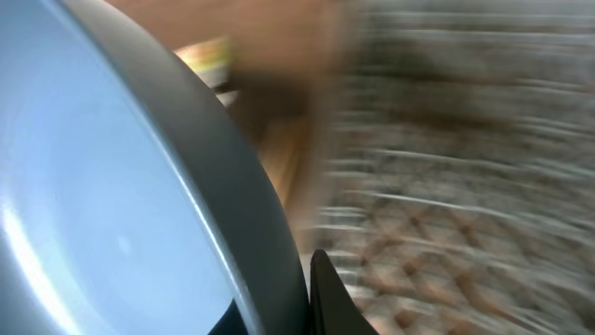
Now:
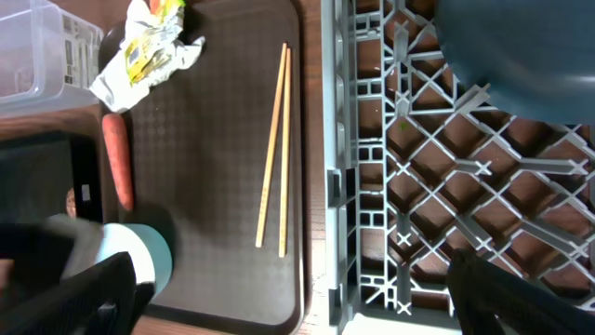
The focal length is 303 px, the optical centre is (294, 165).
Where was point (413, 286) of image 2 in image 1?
moved
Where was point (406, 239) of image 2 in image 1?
moved
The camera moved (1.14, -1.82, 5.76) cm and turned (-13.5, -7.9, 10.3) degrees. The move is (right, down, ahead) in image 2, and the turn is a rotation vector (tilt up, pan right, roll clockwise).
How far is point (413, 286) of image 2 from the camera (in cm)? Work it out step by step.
In image 1: it moved, so can't triangulate
Depth by eye ≈ 8.3 cm
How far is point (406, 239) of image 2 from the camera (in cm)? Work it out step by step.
In image 1: it moved, so can't triangulate
Depth by eye ≈ 8.1 cm
